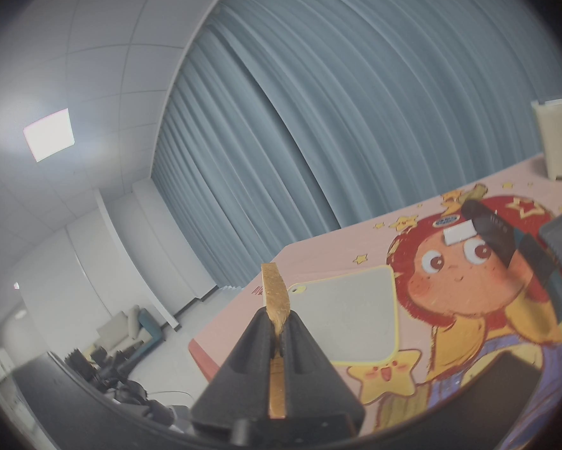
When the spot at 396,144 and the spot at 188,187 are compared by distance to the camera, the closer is the spot at 396,144.
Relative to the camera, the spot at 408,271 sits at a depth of 0.8 feet.
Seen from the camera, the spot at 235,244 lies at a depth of 6.8 feet.
